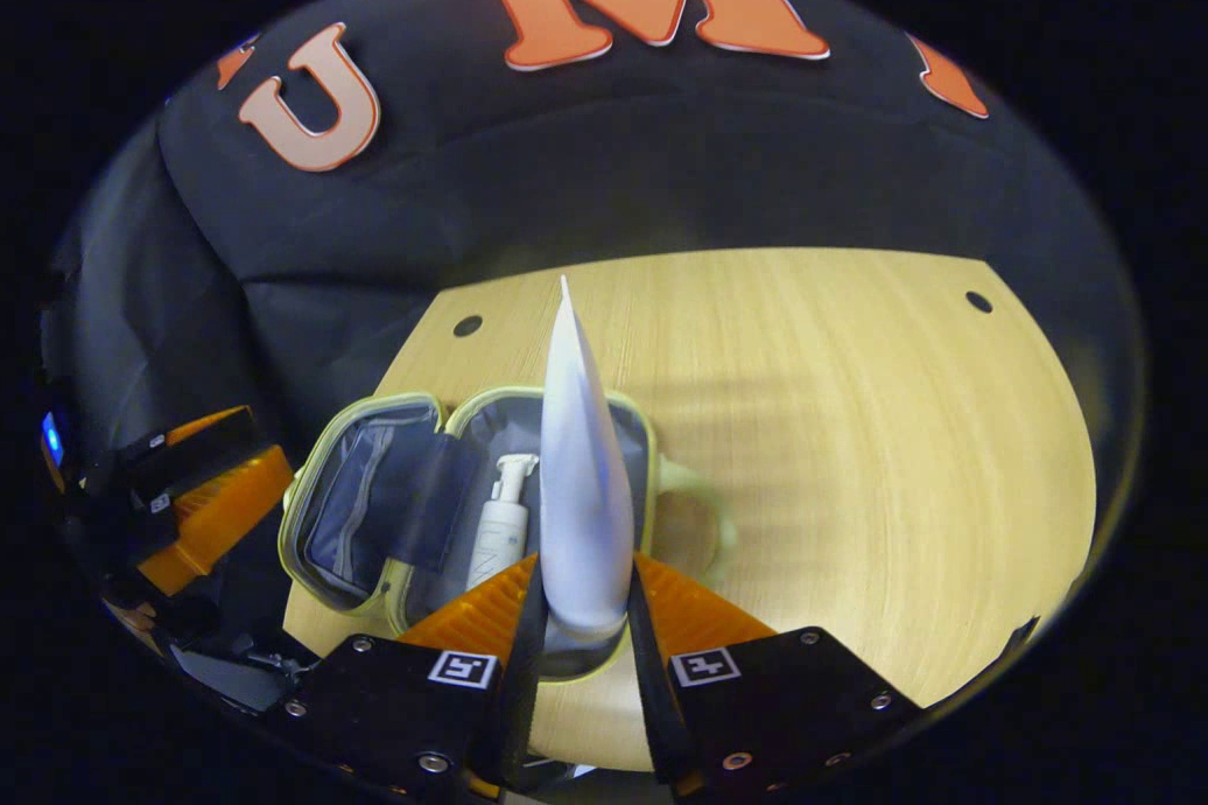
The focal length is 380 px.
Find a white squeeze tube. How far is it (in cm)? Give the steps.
Location: (582, 468)
Opposite edges: (540, 461), (623, 460)
Apparent size = √((623 - 540)² + (461 - 460)²) = 83 px
Real size ≈ 2.4 cm
Distance from the camera = focal length × real size / apparent size = 380 × 2.4 / 83 = 11.0 cm
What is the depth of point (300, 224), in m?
0.44
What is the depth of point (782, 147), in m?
0.32
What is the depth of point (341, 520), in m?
0.36
